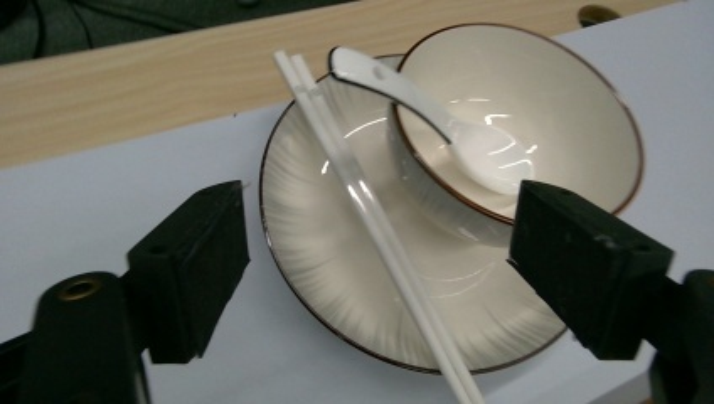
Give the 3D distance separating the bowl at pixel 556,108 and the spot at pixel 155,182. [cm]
22.1 centimetres
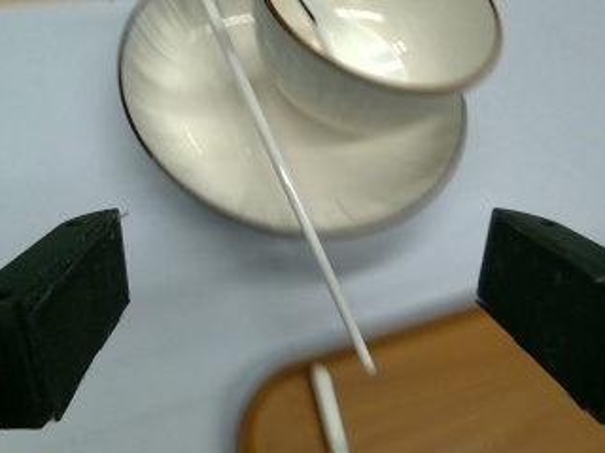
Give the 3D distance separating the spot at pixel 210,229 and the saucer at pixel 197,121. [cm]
5.9 centimetres
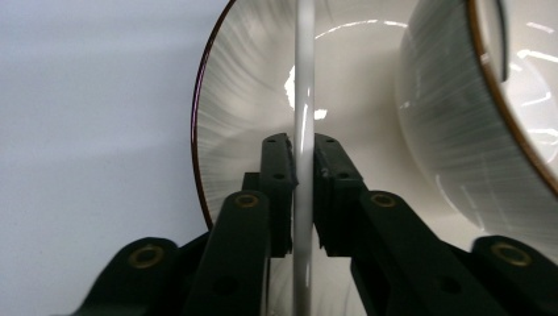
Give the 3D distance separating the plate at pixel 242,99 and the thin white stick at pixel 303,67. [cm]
2.9 centimetres
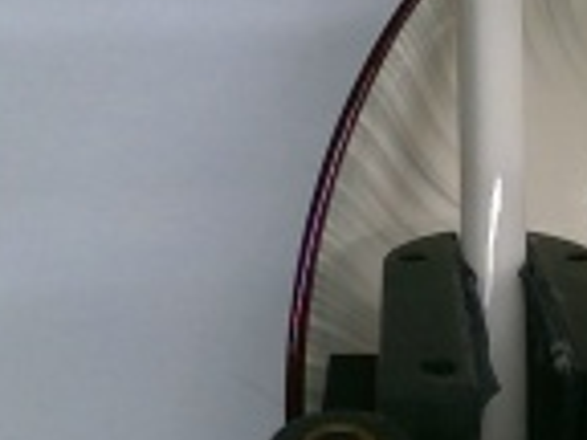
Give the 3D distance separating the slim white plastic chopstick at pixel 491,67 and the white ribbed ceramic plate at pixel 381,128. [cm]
1.5 centimetres
